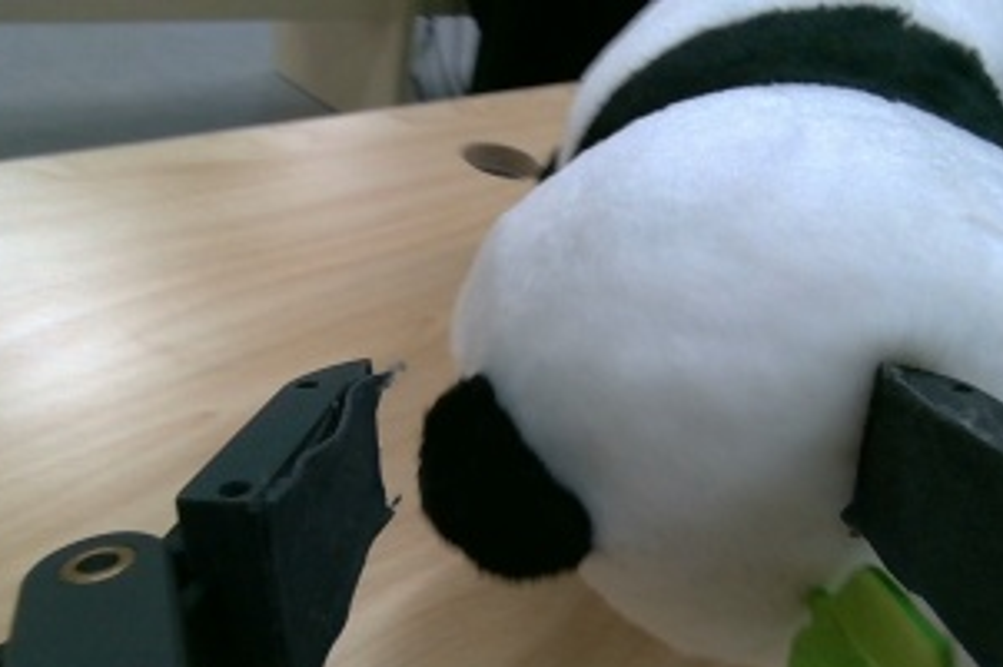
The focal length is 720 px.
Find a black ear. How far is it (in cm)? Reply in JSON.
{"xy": [499, 489], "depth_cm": 13.8}
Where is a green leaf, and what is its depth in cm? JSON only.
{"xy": [858, 665], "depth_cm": 12.6}
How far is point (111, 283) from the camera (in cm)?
26.9
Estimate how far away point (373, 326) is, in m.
0.287
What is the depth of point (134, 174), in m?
0.330
